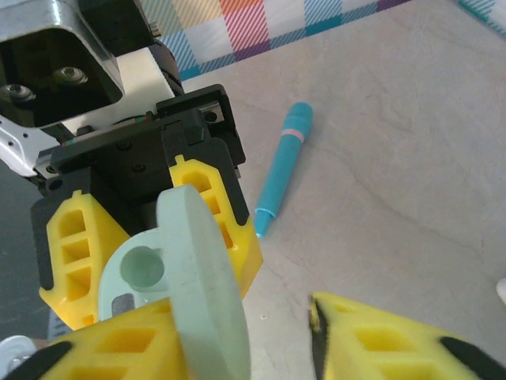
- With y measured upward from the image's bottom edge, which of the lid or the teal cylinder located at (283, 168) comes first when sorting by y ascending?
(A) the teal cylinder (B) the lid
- B
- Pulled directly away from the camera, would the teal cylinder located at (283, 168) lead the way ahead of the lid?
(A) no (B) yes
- B
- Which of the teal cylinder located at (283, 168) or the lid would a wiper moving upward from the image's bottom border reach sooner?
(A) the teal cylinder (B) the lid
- B
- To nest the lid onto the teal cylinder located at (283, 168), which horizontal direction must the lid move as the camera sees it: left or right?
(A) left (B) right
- B
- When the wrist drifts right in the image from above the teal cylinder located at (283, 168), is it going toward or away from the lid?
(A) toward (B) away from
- B
